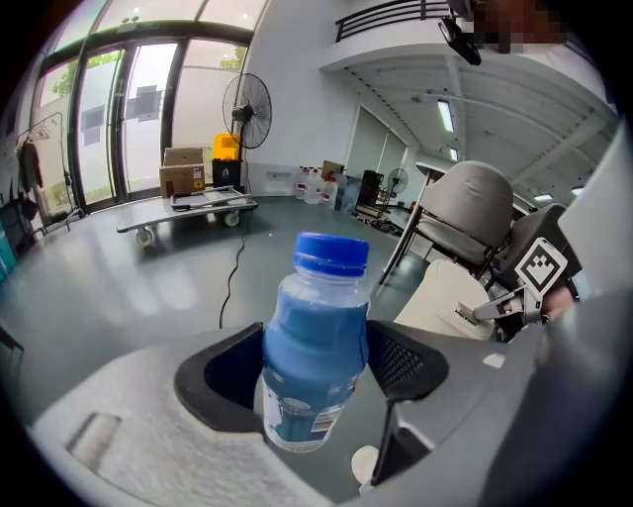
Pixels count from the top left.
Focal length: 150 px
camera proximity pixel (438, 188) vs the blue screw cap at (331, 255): the blue screw cap at (331, 255)
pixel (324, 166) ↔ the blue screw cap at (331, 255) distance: 3.29 m
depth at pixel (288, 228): 1.39 m
